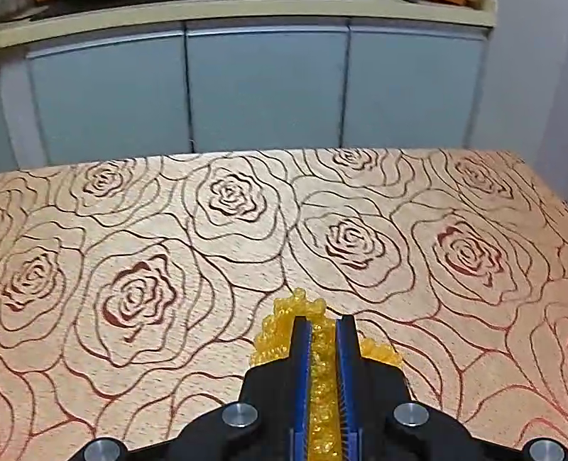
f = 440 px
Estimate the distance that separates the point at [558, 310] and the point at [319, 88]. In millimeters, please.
804
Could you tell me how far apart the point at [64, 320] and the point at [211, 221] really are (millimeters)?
149
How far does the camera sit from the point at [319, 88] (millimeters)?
971
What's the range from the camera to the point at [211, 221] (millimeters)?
366
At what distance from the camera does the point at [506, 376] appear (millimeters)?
237
